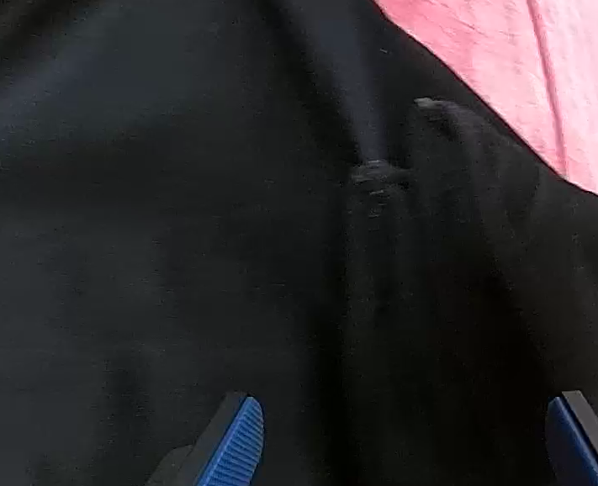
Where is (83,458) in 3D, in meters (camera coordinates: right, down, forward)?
(-0.060, 0.056, 0.123)

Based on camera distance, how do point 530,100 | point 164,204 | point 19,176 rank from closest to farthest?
point 19,176 → point 164,204 → point 530,100

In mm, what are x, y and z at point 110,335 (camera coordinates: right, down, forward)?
(-53, 25, 136)

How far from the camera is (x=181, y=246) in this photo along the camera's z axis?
155mm

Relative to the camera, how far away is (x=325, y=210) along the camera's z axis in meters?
0.184

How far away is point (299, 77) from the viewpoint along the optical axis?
0.607 ft

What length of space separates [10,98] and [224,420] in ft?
0.347

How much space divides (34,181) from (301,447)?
0.384 ft

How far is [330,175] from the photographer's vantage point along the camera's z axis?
0.615ft

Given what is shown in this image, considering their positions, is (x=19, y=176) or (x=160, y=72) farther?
(x=160, y=72)

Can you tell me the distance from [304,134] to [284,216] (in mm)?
32

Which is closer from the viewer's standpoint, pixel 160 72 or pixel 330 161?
pixel 160 72

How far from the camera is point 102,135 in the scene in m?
0.144

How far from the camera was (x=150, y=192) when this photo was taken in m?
0.152

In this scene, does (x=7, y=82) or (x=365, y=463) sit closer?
(x=7, y=82)

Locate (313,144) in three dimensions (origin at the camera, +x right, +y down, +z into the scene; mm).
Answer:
(5, -36, 186)

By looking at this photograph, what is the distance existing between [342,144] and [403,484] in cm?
12.5

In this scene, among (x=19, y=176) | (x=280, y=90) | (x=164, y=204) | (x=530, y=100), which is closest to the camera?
(x=19, y=176)

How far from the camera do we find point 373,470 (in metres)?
0.165

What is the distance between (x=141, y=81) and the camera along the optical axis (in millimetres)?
153

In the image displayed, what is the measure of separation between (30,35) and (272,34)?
89 mm

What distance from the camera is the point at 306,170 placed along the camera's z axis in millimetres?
184

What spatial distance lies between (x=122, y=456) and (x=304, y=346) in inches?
2.82
